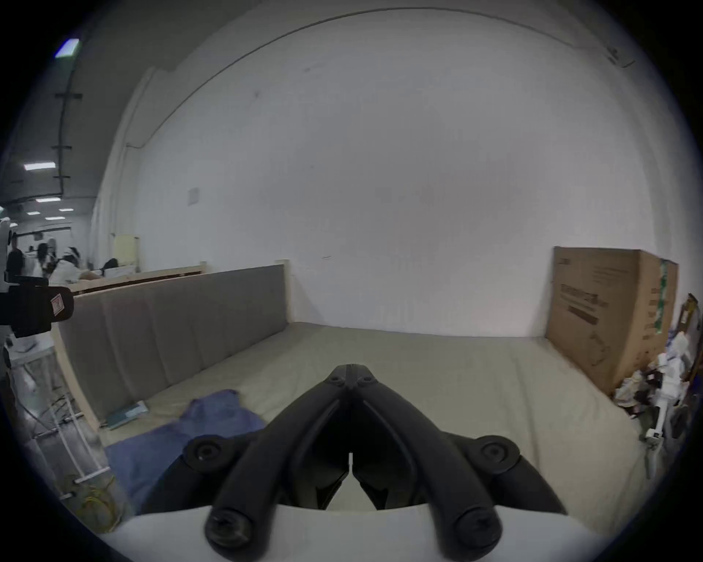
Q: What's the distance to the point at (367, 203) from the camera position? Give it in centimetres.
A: 100.9 centimetres
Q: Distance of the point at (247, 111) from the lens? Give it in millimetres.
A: 1167 millimetres
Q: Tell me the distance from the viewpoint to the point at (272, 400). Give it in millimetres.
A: 507 millimetres
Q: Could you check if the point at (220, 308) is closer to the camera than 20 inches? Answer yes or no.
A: No
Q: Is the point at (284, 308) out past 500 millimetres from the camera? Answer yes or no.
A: Yes
